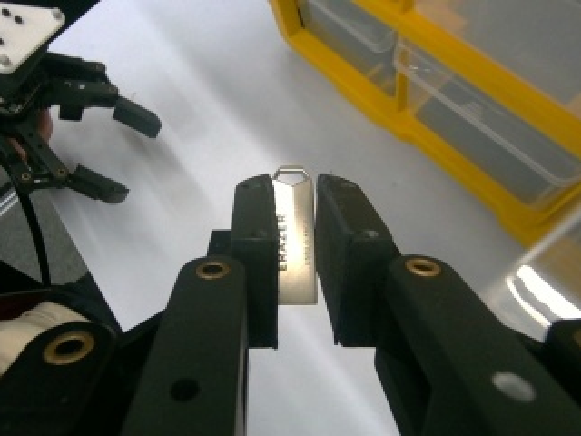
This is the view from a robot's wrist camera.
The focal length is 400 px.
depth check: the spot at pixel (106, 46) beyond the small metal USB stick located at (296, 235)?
yes
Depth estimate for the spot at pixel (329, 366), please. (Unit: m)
approx. 0.281 m
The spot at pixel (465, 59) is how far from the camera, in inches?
approx. 7.8 in
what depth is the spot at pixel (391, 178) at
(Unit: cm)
approx. 31.4 cm
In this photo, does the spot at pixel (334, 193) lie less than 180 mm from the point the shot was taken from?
yes
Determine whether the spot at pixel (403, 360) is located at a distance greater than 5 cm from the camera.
yes
